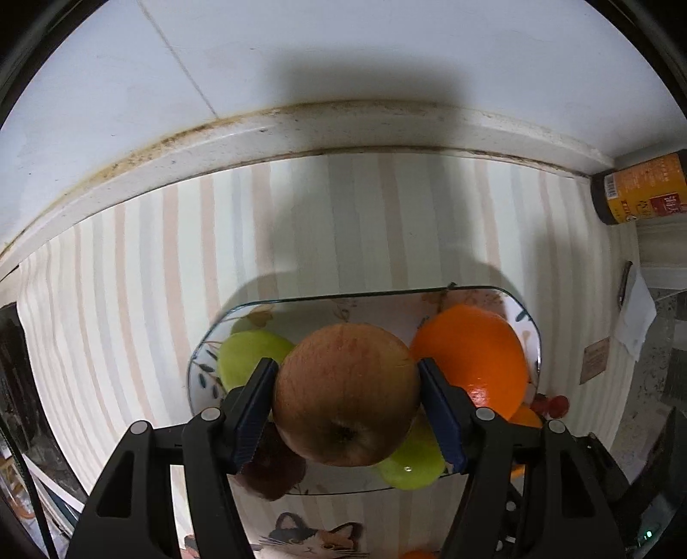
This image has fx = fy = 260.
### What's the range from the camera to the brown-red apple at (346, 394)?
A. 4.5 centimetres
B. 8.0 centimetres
B. 8.0 centimetres

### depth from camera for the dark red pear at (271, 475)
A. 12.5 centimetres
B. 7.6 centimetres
A. 12.5 centimetres

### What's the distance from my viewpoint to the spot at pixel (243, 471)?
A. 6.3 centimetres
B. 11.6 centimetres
B. 11.6 centimetres

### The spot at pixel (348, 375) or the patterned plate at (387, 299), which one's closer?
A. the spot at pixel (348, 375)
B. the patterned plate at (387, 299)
A. the spot at pixel (348, 375)

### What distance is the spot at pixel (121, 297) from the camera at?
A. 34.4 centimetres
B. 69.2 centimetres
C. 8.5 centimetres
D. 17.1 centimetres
D. 17.1 centimetres

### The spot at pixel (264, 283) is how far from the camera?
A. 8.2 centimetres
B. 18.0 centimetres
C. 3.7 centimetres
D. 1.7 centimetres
B. 18.0 centimetres

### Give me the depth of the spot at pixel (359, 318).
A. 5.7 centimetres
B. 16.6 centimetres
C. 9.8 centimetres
B. 16.6 centimetres

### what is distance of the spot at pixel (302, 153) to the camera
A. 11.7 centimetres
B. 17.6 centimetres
B. 17.6 centimetres

